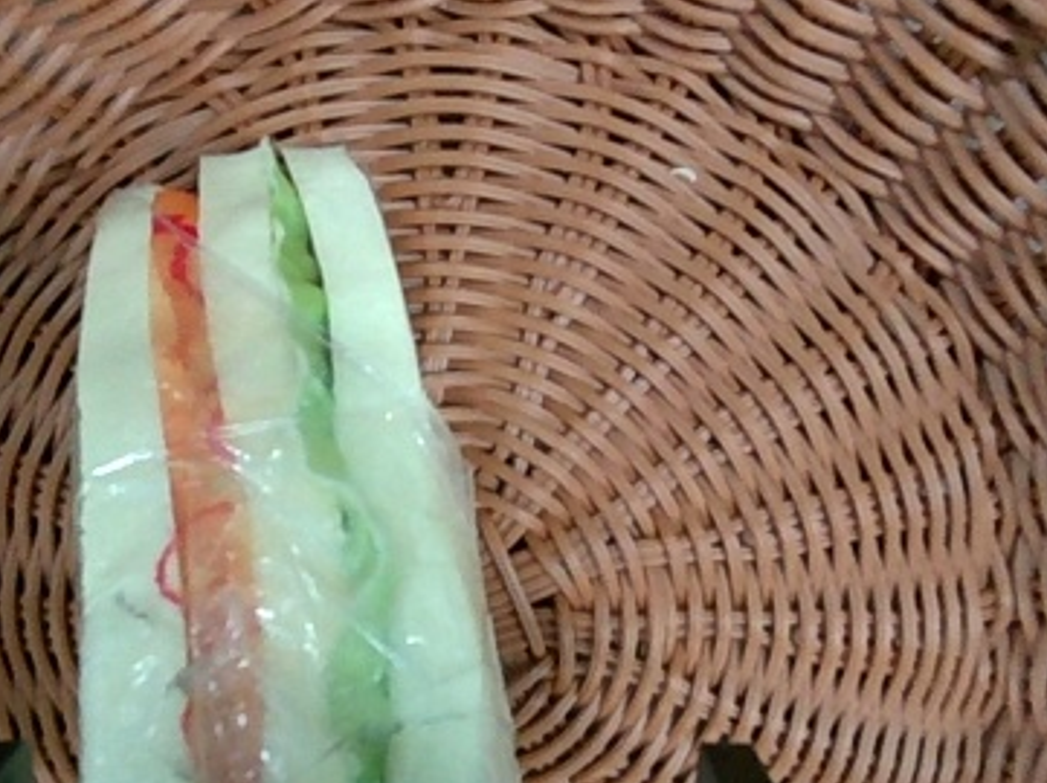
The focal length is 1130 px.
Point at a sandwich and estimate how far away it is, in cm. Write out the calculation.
Pixel: (291, 651)
Endpoints: (80, 616), (486, 614)
Apparent size = sqrt((486 - 80)^2 + (616 - 614)^2) = 406 px
Actual size: about 4.9 cm
Depth = focal length * actual size / apparent size = 1130 * 4.9 / 406 = 13.6 cm
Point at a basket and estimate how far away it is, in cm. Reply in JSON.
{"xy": [830, 276], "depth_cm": 20.5}
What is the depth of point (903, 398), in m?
0.207
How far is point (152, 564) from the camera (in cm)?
13.7
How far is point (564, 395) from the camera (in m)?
0.209
